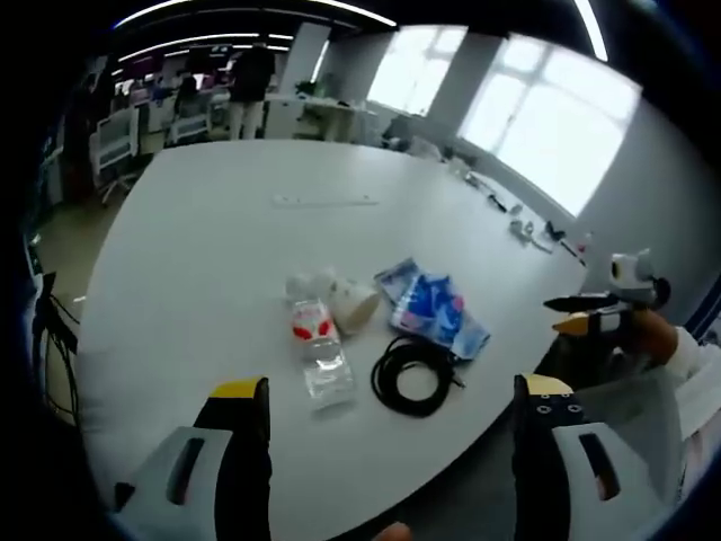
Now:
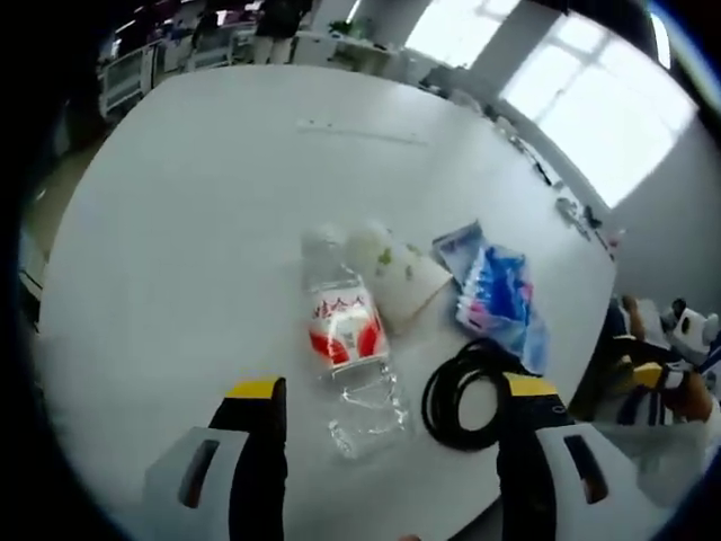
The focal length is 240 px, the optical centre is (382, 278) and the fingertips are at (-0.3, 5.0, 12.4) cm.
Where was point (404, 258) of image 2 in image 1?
[344, 286]
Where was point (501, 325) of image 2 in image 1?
[424, 323]
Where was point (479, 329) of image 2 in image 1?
[408, 329]
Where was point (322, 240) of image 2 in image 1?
[297, 282]
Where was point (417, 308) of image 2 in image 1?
[353, 312]
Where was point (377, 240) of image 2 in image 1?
[329, 278]
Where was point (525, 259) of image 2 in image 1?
[450, 279]
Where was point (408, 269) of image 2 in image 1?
[347, 292]
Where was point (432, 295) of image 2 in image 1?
[362, 304]
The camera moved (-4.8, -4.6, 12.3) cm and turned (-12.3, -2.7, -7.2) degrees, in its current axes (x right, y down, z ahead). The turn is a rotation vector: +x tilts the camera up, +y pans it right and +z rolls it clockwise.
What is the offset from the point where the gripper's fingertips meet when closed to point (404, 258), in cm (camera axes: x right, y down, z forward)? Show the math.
In image 1: (344, 286)
Lens distortion: small
With the camera's turn undone = (344, 286) rotated by (12.3, 2.7, 7.2) degrees = (358, 230)
Parallax in x = 358 - 404 = -46 px
Pixels from centre = 358 - 382 = -24 px
Depth = (focal length × move right - pixels from centre × move ahead) / parallax = (240 × (-4.8) - (-24) × 12.3) / (-46) = (-1152 - (-295.2)) / (-46) = -856.8 / (-46) = 18.6 cm
Right of the camera = (x - centre x) × depth / focal length = (404 - 382) × 18.6 / 240 = 1.7 cm
Down from the camera = (y - centre y) × depth / focal length = (258 - 278) × 18.6 / 240 = -1.6 cm
From the fingertips = (right, down, depth) - fingertips = (1.7, -1.6, 18.6) - (-0.3, 5.0, 12.4) = (2.0, -6.6, 6.2) cm
If I closed now, would that point be between the fingertips? no
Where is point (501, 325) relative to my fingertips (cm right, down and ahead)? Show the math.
In image 1: (424, 323)
Lens distortion: too large to triangulate
Depth by eye ≈ 21.7 cm
Right of the camera ≈ 12.0 cm
Down from the camera ≈ 4.7 cm
From the fingertips = (right, down, depth) - fingertips = (12.0, 4.7, 21.7) - (-0.3, 5.0, 12.4) = (12.3, -0.3, 9.3) cm
If I closed now, would that point be between the fingertips? no
